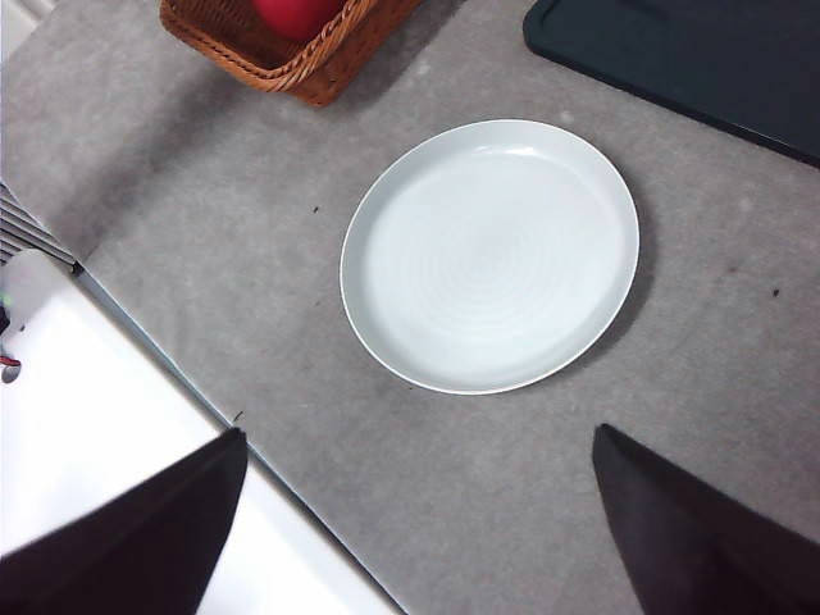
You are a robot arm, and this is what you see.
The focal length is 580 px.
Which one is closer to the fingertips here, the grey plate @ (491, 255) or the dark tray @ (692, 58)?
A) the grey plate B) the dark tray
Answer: A
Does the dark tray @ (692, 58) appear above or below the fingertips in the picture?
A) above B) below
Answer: A
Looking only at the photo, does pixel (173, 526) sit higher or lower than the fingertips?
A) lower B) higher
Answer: A
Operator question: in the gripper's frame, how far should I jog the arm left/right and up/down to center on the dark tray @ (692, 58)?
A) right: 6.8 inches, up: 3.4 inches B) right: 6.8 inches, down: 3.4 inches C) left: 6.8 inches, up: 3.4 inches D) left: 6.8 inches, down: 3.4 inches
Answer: A
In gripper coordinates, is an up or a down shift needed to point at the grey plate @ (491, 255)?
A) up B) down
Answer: B
